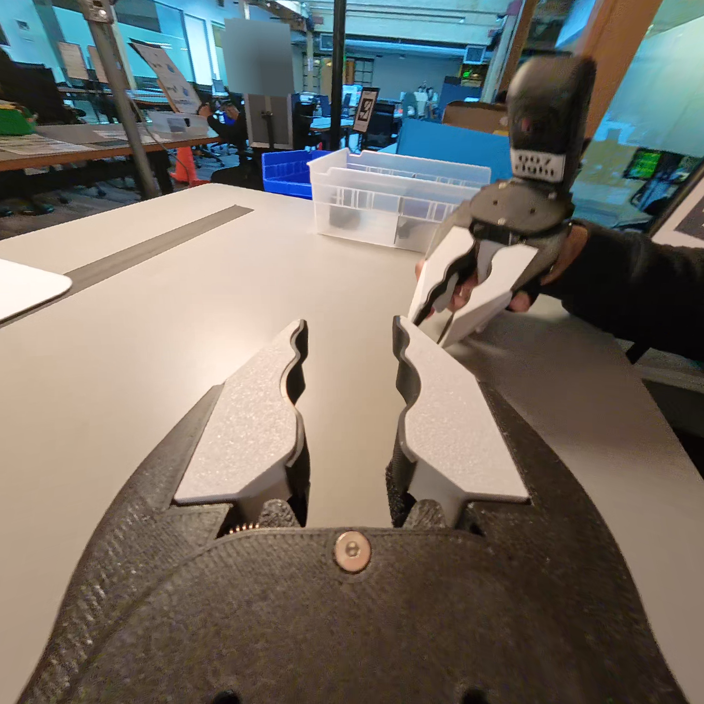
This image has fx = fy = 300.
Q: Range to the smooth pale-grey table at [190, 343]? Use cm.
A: 26.8 cm
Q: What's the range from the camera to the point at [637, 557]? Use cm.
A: 16.6 cm
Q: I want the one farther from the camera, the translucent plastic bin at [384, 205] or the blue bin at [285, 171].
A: The blue bin
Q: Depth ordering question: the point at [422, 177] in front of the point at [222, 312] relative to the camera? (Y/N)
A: N
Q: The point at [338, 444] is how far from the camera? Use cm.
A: 20.3 cm
